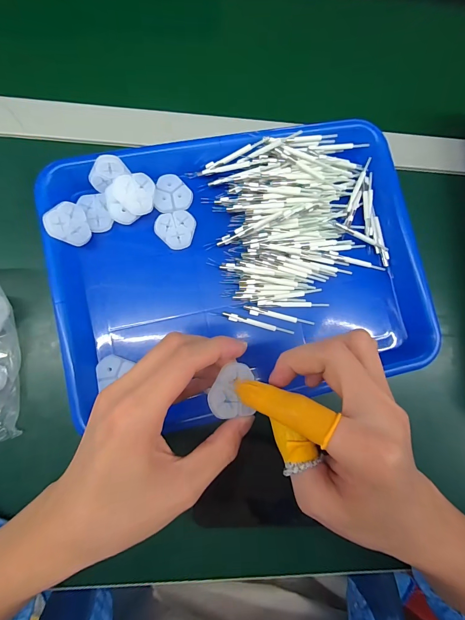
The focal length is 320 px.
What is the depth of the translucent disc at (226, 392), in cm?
21.1
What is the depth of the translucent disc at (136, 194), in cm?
28.2
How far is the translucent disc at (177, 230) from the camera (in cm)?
29.7
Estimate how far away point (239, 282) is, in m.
0.27
